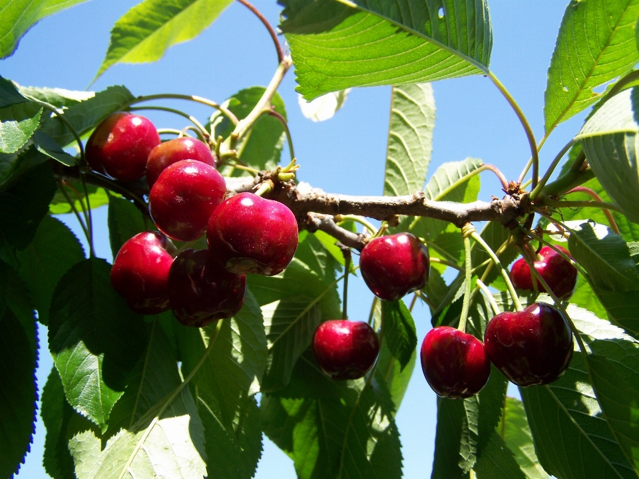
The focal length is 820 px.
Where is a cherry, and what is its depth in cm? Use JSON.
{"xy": [253, 235], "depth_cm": 23.1}
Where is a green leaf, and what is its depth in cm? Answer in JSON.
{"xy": [92, 339], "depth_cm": 25.4}
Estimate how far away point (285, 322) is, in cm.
33.4
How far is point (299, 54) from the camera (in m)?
0.26
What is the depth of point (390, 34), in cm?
25.4
